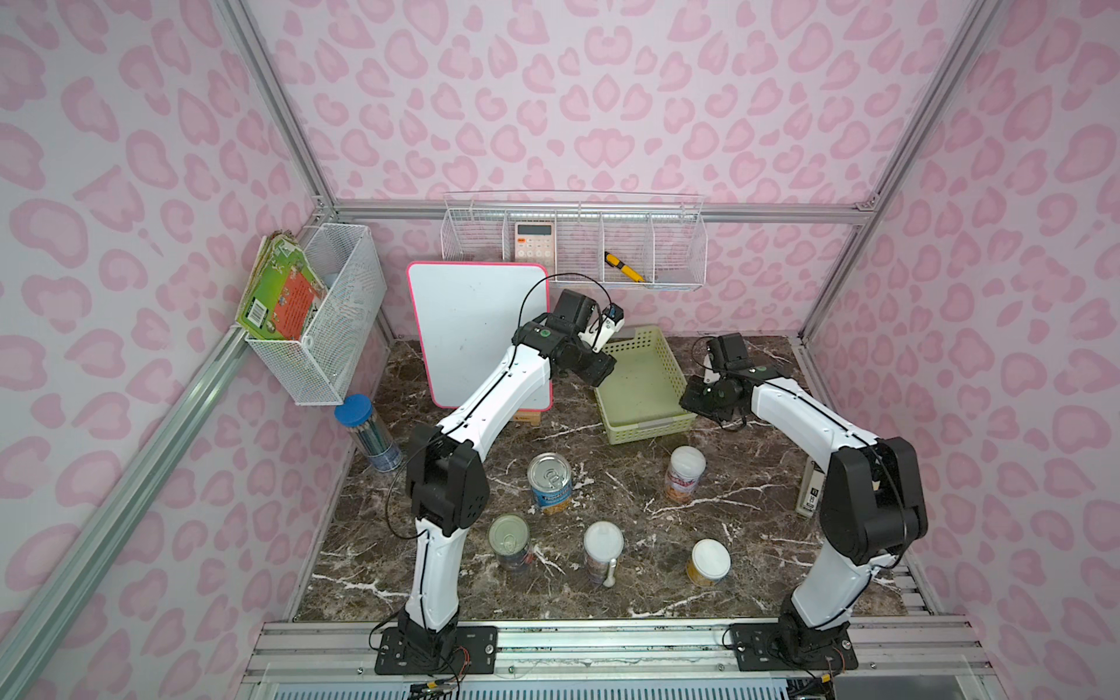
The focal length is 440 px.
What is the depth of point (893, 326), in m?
0.95
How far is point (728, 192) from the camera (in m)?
0.96
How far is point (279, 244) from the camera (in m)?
0.72
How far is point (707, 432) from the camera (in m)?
1.04
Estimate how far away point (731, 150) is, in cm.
89.5
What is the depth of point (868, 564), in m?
0.52
